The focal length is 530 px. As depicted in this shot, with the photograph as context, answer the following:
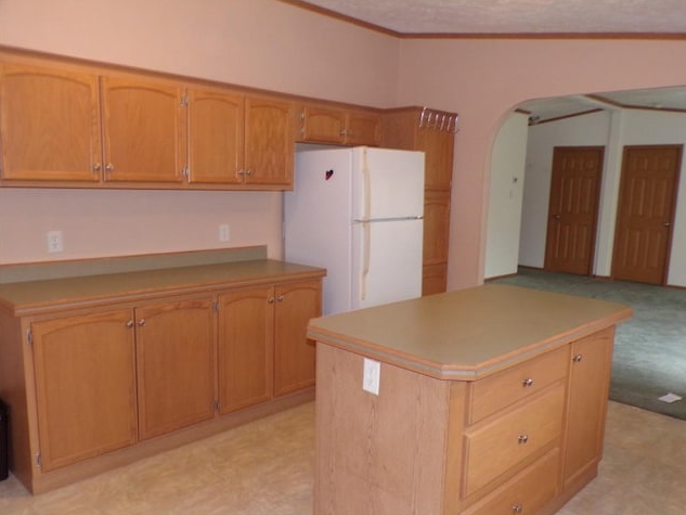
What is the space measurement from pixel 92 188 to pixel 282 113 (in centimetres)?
132

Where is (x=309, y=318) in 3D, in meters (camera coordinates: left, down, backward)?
(0.22, 0.40, -3.55)

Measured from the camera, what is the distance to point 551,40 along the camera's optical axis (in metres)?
4.02

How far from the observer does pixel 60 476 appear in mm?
2580

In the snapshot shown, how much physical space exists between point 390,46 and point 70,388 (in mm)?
3687

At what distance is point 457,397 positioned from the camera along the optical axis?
1.74m

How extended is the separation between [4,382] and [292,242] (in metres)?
1.98

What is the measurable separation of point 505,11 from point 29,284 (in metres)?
3.31

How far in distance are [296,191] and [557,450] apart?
239 cm

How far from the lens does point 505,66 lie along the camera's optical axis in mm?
4268

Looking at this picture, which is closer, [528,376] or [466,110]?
[528,376]

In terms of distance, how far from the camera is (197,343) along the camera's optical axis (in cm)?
299

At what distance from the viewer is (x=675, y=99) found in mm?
6973

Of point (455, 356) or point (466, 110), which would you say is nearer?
point (455, 356)

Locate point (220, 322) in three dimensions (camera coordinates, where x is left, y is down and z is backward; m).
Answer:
(0.70, 0.37, -3.08)

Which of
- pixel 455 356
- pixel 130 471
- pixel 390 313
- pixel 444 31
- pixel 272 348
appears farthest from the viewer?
pixel 444 31

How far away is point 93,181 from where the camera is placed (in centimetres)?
274

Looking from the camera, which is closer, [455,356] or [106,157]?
[455,356]

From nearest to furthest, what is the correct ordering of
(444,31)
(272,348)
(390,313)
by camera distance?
(390,313)
(272,348)
(444,31)

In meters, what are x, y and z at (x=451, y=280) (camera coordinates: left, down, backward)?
(-0.95, 0.20, -4.70)

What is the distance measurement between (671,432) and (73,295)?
11.8ft

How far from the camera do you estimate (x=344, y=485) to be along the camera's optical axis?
2067 millimetres

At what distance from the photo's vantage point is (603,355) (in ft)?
8.41
